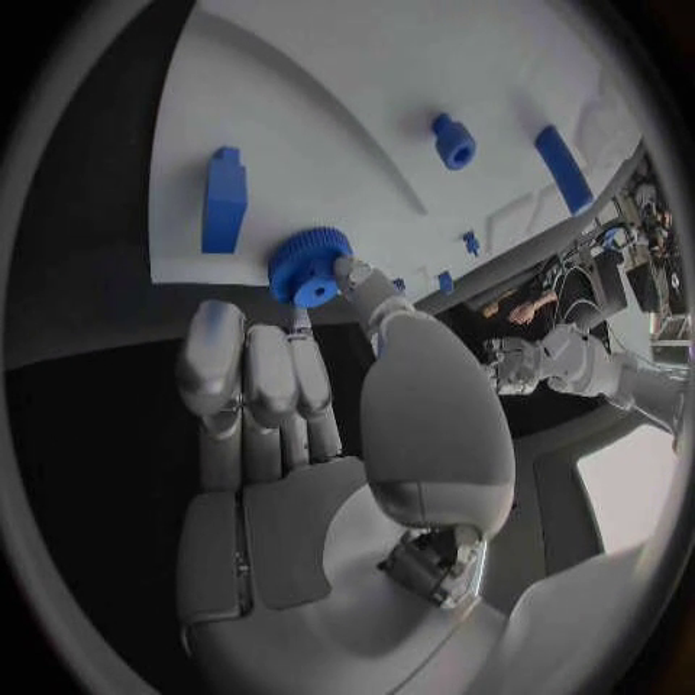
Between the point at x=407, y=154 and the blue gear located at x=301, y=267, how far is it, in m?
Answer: 0.08 meters
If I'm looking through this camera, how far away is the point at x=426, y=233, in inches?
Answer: 6 inches
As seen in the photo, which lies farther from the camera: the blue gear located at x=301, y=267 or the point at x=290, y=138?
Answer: the blue gear located at x=301, y=267
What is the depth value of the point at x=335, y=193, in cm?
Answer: 9 centimeters
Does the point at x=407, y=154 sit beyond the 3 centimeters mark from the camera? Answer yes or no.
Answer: yes
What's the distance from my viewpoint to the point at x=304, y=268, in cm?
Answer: 12 centimeters
